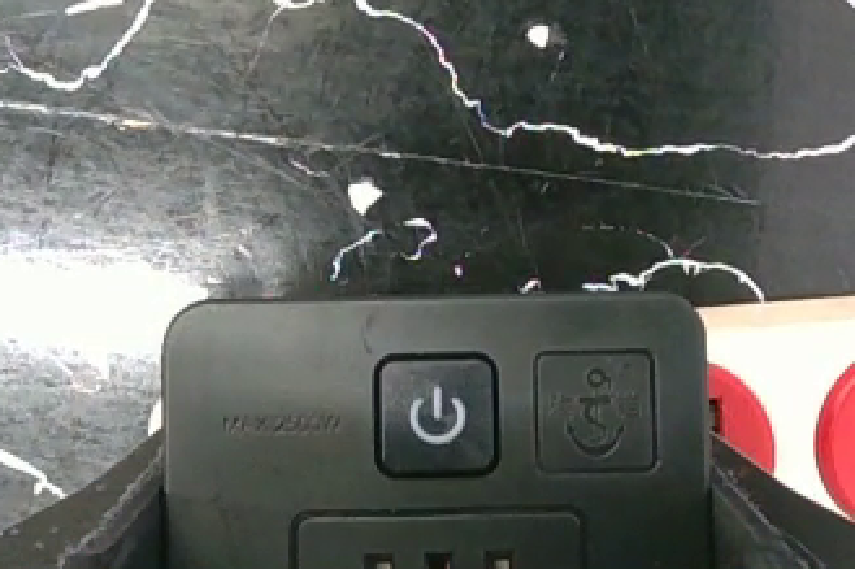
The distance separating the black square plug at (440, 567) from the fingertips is 0.045 meters.
